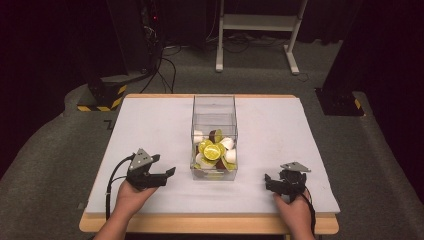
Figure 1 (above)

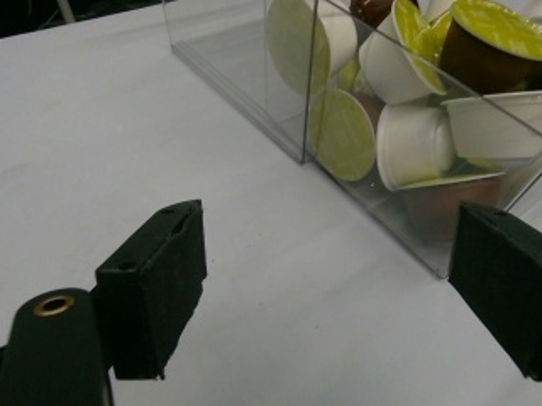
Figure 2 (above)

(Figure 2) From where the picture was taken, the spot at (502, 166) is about 7.5 inches away.
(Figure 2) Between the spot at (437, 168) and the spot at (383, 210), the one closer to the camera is the spot at (437, 168).
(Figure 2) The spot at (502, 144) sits 7.2 inches from the camera.
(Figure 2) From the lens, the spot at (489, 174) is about 7.8 inches away.
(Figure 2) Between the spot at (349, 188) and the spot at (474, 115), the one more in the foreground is the spot at (474, 115).
